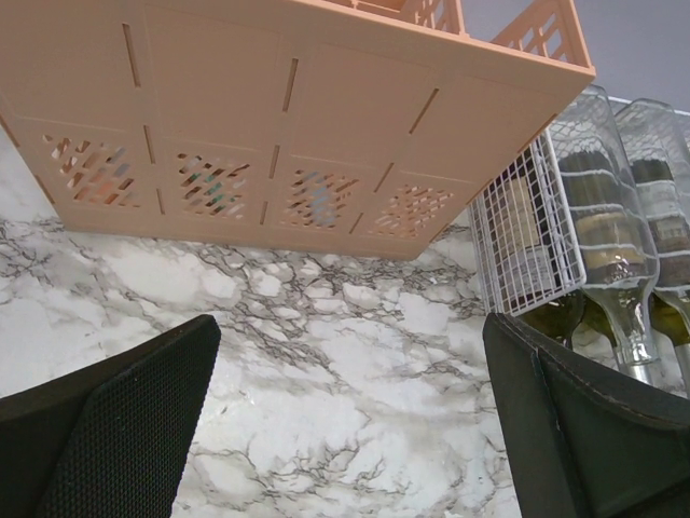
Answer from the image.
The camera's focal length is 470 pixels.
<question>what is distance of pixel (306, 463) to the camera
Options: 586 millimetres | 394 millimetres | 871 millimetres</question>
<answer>394 millimetres</answer>
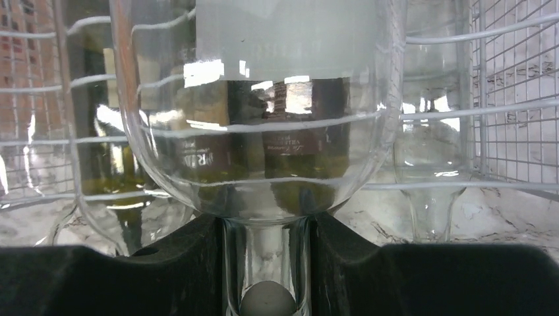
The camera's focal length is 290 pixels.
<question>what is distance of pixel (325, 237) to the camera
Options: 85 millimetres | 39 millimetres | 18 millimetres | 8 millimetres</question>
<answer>85 millimetres</answer>
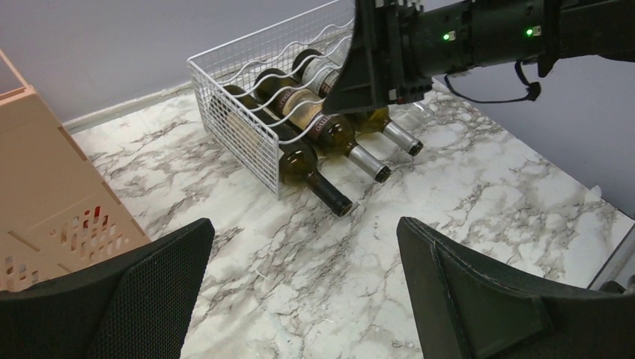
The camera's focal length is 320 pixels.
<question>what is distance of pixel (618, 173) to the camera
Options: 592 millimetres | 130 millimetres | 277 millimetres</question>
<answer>592 millimetres</answer>
